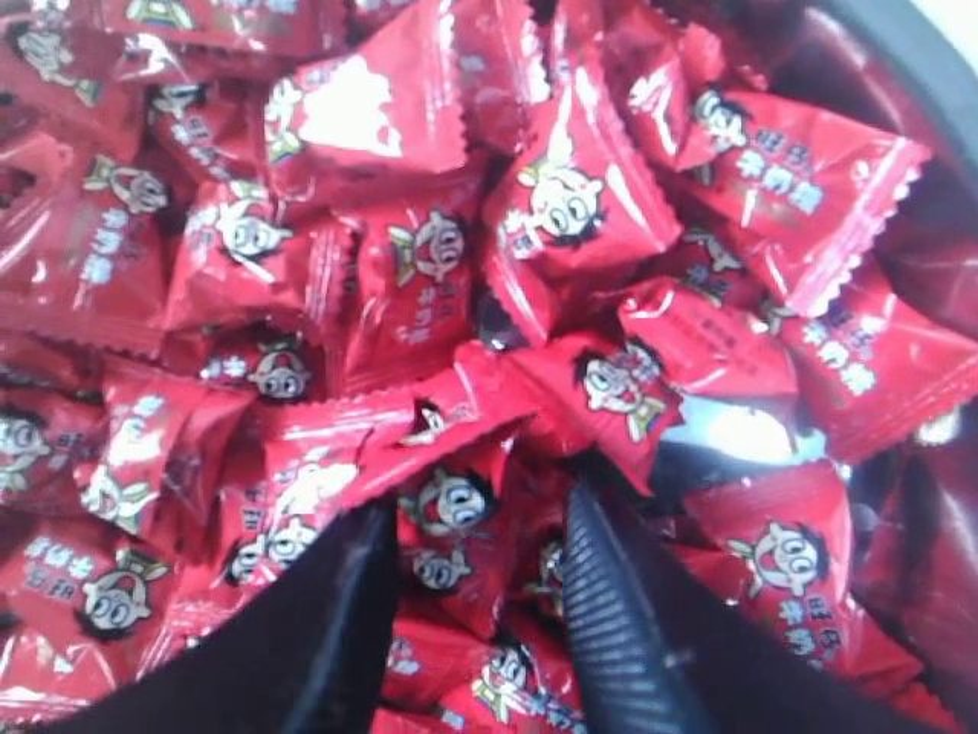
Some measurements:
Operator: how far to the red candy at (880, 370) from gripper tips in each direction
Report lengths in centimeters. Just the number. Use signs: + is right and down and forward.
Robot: [+6.5, -2.3, +1.2]
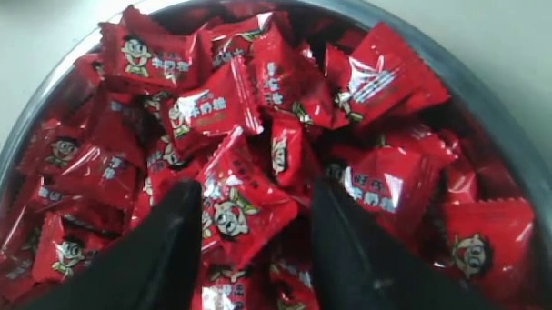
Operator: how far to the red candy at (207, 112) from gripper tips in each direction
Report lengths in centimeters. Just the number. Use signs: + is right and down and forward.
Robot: [-1.8, -0.8, +4.7]
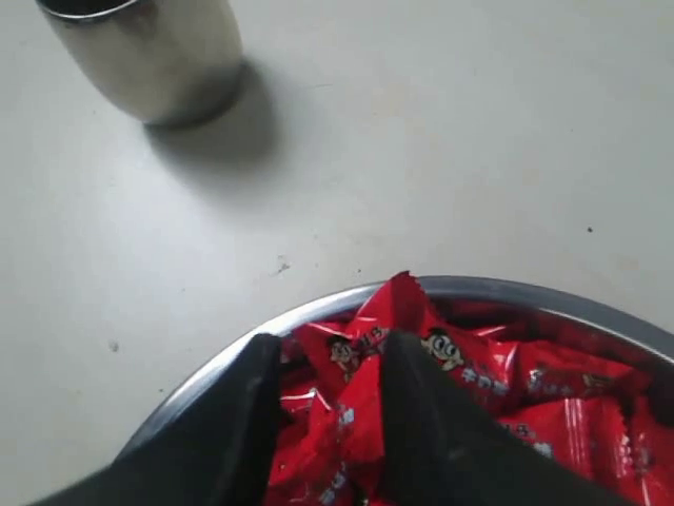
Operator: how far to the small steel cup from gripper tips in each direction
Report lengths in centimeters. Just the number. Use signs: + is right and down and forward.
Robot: [-7.0, -6.3, +12.9]
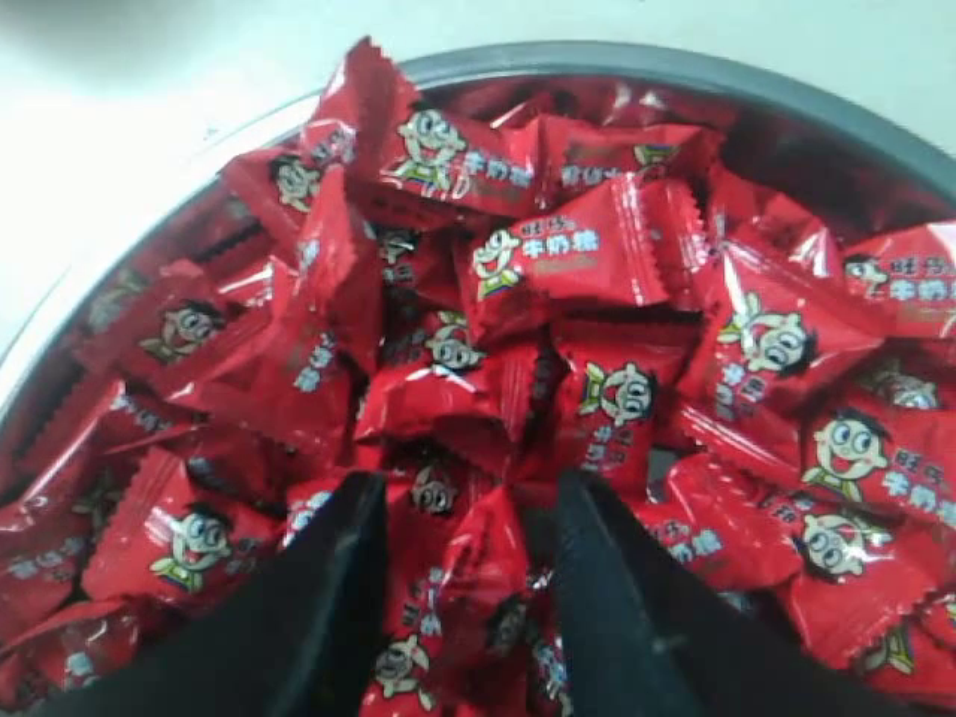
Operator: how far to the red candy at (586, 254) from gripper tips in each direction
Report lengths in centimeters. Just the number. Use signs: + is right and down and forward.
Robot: [+2.2, -3.6, +3.4]
